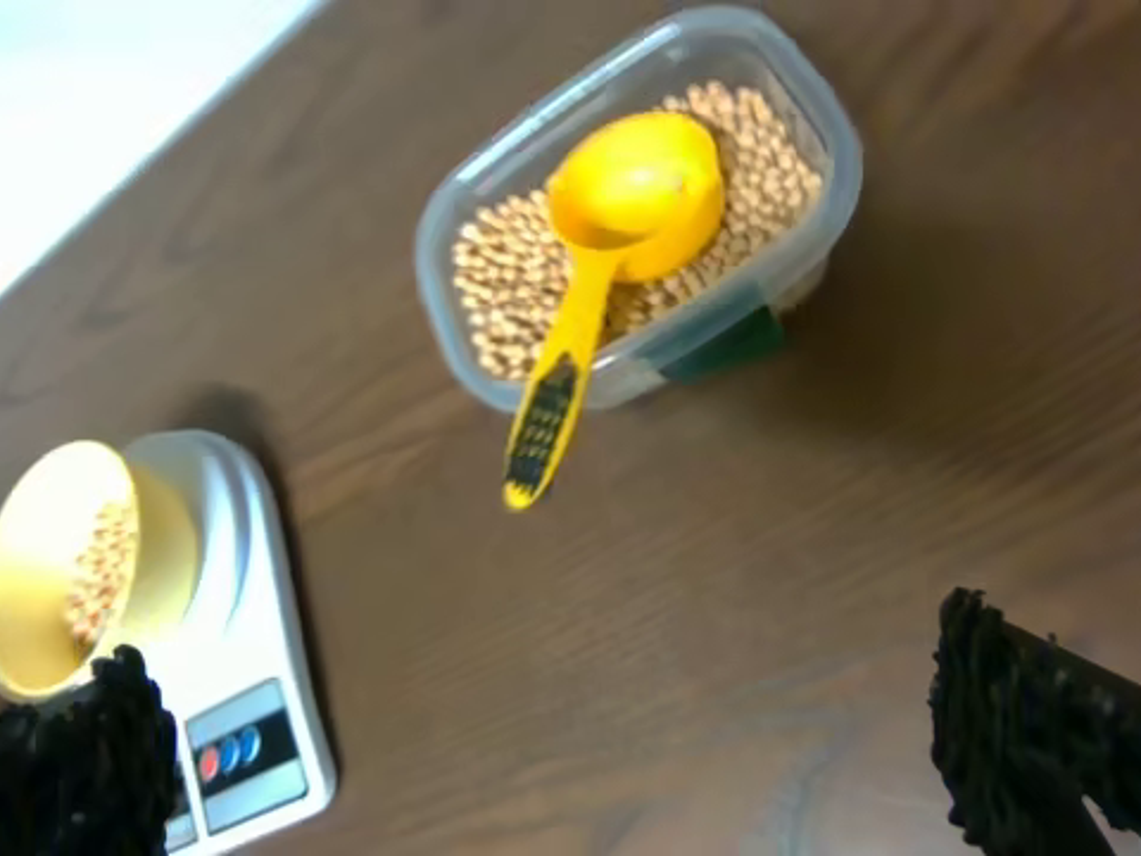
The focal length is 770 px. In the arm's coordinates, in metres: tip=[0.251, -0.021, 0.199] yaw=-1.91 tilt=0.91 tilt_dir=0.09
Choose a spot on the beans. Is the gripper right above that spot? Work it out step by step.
Beans: at (486, 274)
Spot straight below the gripper: (807, 720)
Offset right in the picture ≈ -0.094 m
Offset up in the picture ≈ 0.168 m
Picture right, in the arm's axes = (cos(yaw), sin(yaw)) = (cos(-1.91), sin(-1.91)) = (-0.333, -0.943)
Picture up, in the arm's axes = (-sin(yaw), cos(yaw)) = (0.943, -0.333)
Move = offset right * picture right + offset up * picture up = -0.094 * (-0.333, -0.943) + 0.168 * (0.943, -0.333) = (0.190, 0.033) m
Goal = tip + move = (0.251, -0.021) + (0.190, 0.033) = (0.441, 0.012) m
Length of the move = sqrt(0.190^2 + 0.033^2) = 0.193 m
Lined up (within 0.02 m)? 0.193 >= 0.02, so no
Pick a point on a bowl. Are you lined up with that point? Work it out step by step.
Bowl: at (20, 583)
Spot straight below the gripper: (807, 720)
Offset right in the picture ≈ -0.370 m
Offset up in the picture ≈ 0.062 m
Picture right, in the arm's axes = (cos(yaw), sin(yaw)) = (cos(-1.91), sin(-1.91)) = (-0.333, -0.943)
Picture up, in the arm's axes = (-sin(yaw), cos(yaw)) = (0.943, -0.333)
Move = offset right * picture right + offset up * picture up = -0.370 * (-0.333, -0.943) + 0.062 * (0.943, -0.333) = (0.182, 0.328) m
Goal = tip + move = (0.251, -0.021) + (0.182, 0.328) = (0.433, 0.307) m
Length of the move = sqrt(0.182^2 + 0.328^2) = 0.375 m
Lined up (within 0.02 m)? 0.375 >= 0.02, so no
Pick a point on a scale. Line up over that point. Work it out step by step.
Scale: at (257, 628)
Spot straight below the gripper: (807, 720)
Offset right in the picture ≈ -0.245 m
Offset up in the picture ≈ 0.040 m
Picture right, in the arm's axes = (cos(yaw), sin(yaw)) = (cos(-1.91), sin(-1.91)) = (-0.333, -0.943)
Picture up, in the arm's axes = (-sin(yaw), cos(yaw)) = (0.943, -0.333)
Move = offset right * picture right + offset up * picture up = -0.245 * (-0.333, -0.943) + 0.040 * (0.943, -0.333) = (0.119, 0.218) m
Goal = tip + move = (0.251, -0.021) + (0.119, 0.218) = (0.370, 0.197) m
Length of the move = sqrt(0.119^2 + 0.218^2) = 0.248 m
Lined up before moving (within 0.02 m)? 0.248 >= 0.02, so no
